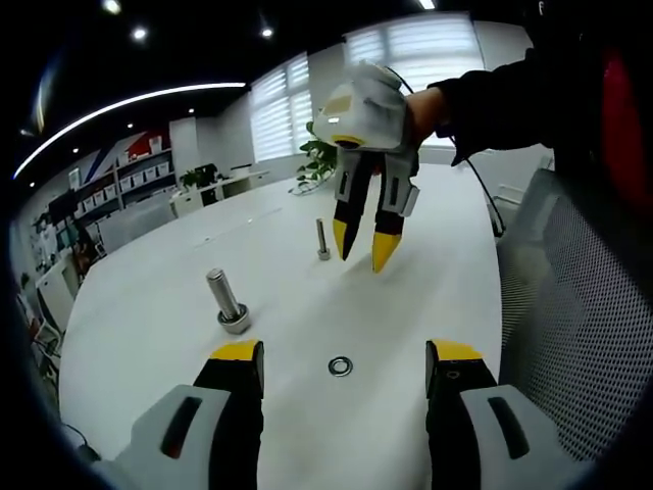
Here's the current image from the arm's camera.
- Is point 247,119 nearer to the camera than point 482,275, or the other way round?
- Point 482,275
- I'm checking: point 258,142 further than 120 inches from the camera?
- Yes
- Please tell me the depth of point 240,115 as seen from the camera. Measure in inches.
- 154.9 inches
